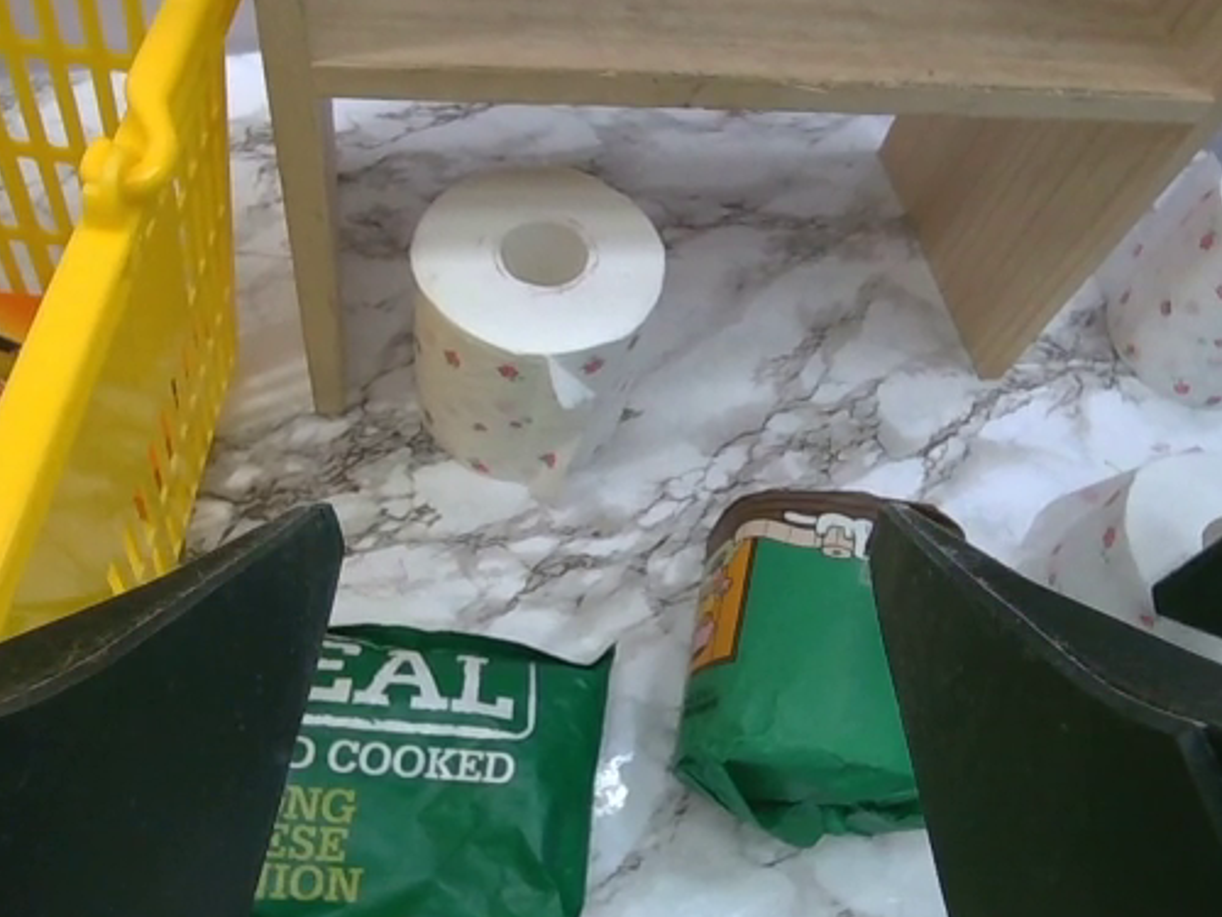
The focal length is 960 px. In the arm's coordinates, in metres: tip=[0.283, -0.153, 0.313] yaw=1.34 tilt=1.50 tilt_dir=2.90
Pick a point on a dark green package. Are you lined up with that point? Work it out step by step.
Dark green package: at (790, 729)
Where the gripper would land if lowered straight down: (495, 856)
Gap right in the image ≈ 0.098 m
Gap up in the image ≈ 0.035 m
Image right, in the arm's axes = (cos(yaw), sin(yaw)) = (cos(1.34), sin(1.34)) = (0.229, 0.973)
Image up, in the arm's axes = (-sin(yaw), cos(yaw)) = (-0.973, 0.229)
Move = gap right × image right + gap up × image up = 0.098 × (0.229, 0.973) + 0.035 × (-0.973, 0.229) = (-0.012, 0.103) m
New position = tip + move = (0.283, -0.153) + (-0.012, 0.103) = (0.271, -0.050) m
Distance to move = √((-0.012)² + 0.103²) = 0.104 m
Lined up (within 0.02 m)? 0.104 ≥ 0.02, so no
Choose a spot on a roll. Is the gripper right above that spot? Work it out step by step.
Roll: at (534, 260)
Where the gripper would land if lowered straight down: (495, 856)
Gap right in the image ≈ -0.009 m (measured parallel to the ground, though from here the point appears right of the landing spot)
Gap up in the image ≈ 0.233 m
Image right, in the arm's axes = (cos(yaw), sin(yaw)) = (cos(1.34), sin(1.34)) = (0.229, 0.973)
Image up, in the arm's axes = (-sin(yaw), cos(yaw)) = (-0.973, 0.229)
Move = gap right × image right + gap up × image up = -0.009 × (0.229, 0.973) + 0.233 × (-0.973, 0.229) = (-0.229, 0.045) m
New position = tip + move = (0.283, -0.153) + (-0.229, 0.045) = (0.054, -0.108) m
Distance to move = √((-0.229)² + 0.045²) = 0.233 m
Lined up (within 0.02 m)? 0.233 ≥ 0.02, so no
